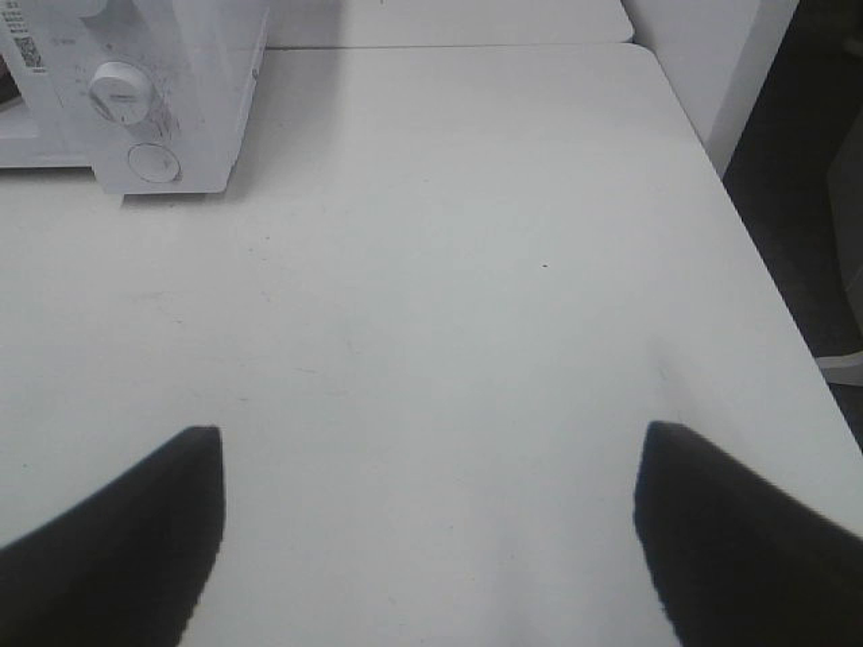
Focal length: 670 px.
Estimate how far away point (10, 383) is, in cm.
42.5
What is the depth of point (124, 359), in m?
0.44
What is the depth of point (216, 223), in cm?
52.3
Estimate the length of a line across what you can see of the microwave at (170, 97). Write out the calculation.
Actual size ≈ 18.1 cm
Opposite edges: (22, 97), (252, 97)
Size in pixels = 252 - 22 = 230 px
